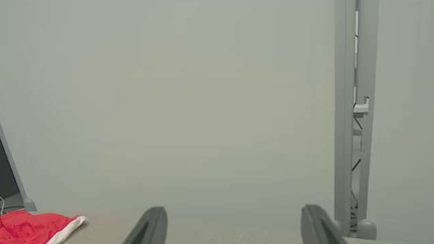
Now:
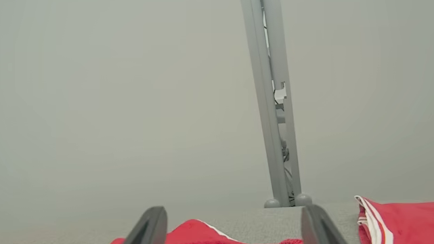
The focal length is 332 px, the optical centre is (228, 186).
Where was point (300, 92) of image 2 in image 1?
[384, 108]
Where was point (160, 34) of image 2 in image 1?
[239, 31]
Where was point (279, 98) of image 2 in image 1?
[360, 109]
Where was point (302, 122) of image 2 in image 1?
[380, 142]
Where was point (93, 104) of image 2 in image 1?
[161, 95]
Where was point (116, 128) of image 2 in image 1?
[180, 122]
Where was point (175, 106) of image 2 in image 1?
[243, 107]
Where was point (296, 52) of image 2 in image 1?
[386, 65]
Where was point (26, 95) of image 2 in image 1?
[98, 79]
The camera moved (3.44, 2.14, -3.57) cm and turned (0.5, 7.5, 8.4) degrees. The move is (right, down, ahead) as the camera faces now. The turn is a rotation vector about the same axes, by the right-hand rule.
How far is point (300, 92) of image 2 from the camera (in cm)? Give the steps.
In image 1: (384, 108)
Lens distortion: small
With the camera's turn undone = (384, 108) rotated by (-0.5, -7.5, -8.4) degrees = (322, 97)
Parallax in x = 322 − 300 = 22 px
Pixels from centre = 322 − 228 = 94 px
Depth = (focal length × move right − pixels from centre × move ahead) ÷ parallax = (332 × 3.44 − 94 × (-3.57)) ÷ 22 = (1142.08 − (-335.58)) ÷ 22 = 1477.66 ÷ 22 = 67.2 cm
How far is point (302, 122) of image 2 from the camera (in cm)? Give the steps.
In image 1: (380, 142)
Lens distortion: small
With the camera's turn undone = (380, 142) rotated by (-0.5, -7.5, -8.4) degrees = (323, 129)
Parallax in x = 323 − 302 = 21 px
Pixels from centre = 323 − 228 = 95 px
Depth = (focal length × move right − pixels from centre × move ahead) ÷ parallax = (332 × 3.44 − 95 × (-3.57)) ÷ 21 = (1142.08 − (-339.15)) ÷ 21 = 1481.23 ÷ 21 = 70.5 cm
